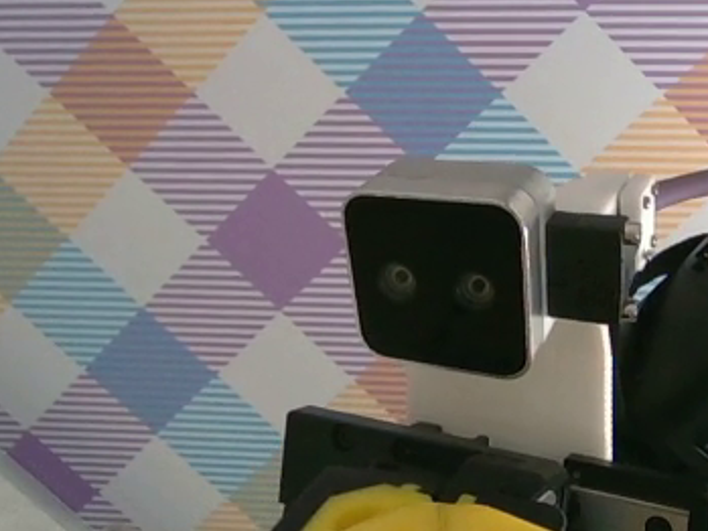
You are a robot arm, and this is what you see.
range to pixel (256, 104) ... 25.7 inches.
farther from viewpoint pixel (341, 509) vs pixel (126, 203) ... Pixel (126, 203).
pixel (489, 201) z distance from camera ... 6.2 inches.
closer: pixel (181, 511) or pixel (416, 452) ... Pixel (416, 452).
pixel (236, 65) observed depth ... 25.5 inches.
